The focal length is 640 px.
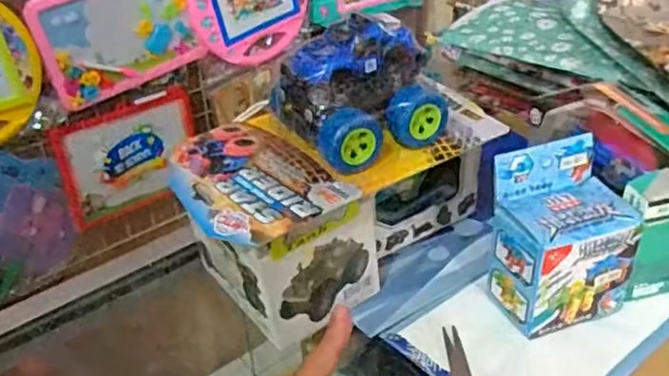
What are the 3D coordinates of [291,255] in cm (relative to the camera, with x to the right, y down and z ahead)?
(-2.6, 4.0, 37.9)

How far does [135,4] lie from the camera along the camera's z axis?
1.18m

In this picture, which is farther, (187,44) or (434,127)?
(187,44)

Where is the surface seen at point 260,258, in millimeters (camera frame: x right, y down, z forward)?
(-42, 41, 366)

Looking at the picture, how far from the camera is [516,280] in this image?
39.5 cm

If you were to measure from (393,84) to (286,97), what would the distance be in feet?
0.23

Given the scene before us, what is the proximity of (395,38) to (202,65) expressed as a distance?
982mm

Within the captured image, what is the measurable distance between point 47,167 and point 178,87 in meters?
0.30

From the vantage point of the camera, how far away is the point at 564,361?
1.273 feet

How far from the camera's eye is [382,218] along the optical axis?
0.47 meters

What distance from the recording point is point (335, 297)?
0.42 m

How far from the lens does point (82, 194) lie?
1.29 meters

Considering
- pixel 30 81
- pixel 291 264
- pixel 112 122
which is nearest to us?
pixel 291 264

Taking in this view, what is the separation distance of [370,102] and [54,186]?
1.01 m

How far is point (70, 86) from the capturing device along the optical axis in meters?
1.17

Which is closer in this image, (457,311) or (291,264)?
(291,264)

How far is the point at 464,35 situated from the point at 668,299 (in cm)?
31.4

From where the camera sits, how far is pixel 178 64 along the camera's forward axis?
1289 millimetres

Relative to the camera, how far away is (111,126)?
4.159 ft

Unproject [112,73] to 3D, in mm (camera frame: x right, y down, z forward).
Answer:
(-422, -218, 1212)

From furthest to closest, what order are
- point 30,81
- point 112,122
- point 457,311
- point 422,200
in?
1. point 112,122
2. point 30,81
3. point 422,200
4. point 457,311

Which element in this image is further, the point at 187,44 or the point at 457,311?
the point at 187,44

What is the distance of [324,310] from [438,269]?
3.78 inches
